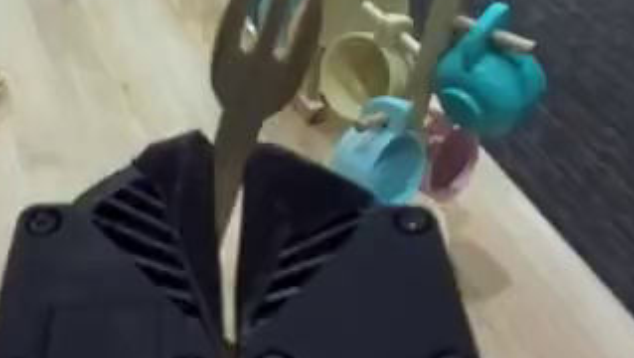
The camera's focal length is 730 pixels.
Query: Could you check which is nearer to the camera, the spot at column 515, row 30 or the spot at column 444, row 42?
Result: spot at column 444, row 42
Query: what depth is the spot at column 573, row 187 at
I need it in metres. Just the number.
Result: 1.89
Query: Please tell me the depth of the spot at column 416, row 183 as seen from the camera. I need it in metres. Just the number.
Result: 0.47
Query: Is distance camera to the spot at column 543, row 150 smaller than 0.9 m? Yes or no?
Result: No
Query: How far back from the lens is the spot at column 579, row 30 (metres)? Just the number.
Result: 2.40
